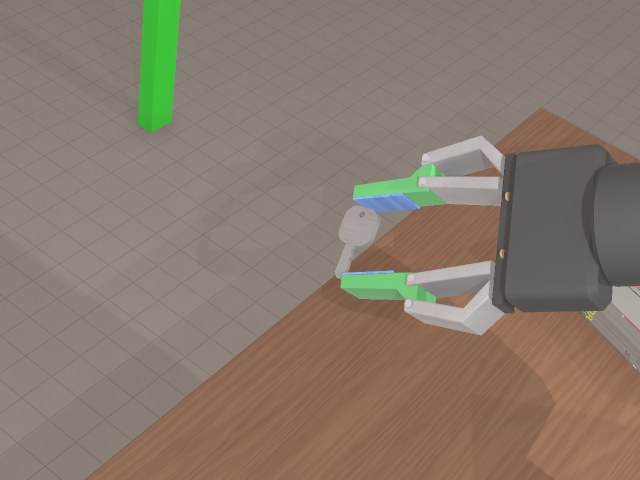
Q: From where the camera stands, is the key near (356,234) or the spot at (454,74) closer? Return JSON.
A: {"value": "key near (356,234)"}
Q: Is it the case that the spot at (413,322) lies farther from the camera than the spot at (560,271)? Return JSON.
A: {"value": true}
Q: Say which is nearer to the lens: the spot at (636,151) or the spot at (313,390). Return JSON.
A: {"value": "spot at (313,390)"}
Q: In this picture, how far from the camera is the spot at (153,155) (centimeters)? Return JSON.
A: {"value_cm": 199.0}
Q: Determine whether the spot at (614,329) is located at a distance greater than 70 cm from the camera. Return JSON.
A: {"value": true}
